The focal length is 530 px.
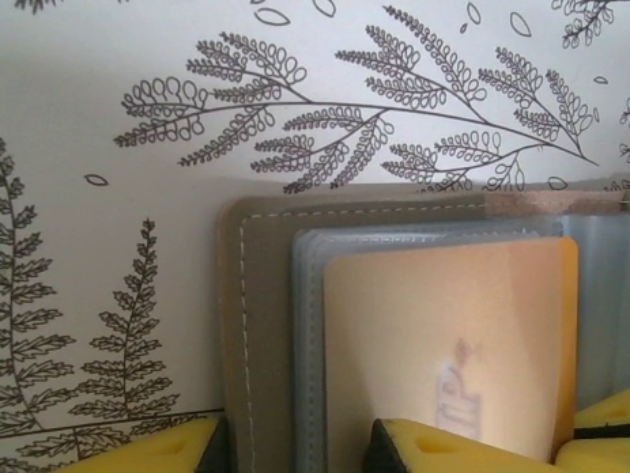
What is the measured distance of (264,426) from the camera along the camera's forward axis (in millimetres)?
88

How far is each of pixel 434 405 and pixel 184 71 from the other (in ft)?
0.24

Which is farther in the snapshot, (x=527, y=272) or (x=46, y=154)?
(x=527, y=272)

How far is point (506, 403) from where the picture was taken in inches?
4.29

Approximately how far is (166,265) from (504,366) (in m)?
0.07

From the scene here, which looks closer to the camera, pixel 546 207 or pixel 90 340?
pixel 90 340

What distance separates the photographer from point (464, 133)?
11.2 cm

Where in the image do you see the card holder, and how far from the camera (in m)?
(255, 330), 0.086 m

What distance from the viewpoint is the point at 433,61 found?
0.11 meters

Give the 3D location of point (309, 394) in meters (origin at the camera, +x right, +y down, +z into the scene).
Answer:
(-0.001, 0.027, 0.089)

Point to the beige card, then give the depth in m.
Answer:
(452, 330), 0.100 m

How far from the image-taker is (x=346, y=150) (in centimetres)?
9.9

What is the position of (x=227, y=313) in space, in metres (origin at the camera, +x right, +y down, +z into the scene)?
(-0.014, 0.013, 0.087)

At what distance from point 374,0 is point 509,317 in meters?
0.07

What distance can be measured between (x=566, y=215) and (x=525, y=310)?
0.03 meters

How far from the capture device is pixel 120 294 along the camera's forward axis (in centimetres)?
8.3

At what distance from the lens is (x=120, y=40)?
0.08m

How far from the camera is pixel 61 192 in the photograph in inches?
3.03
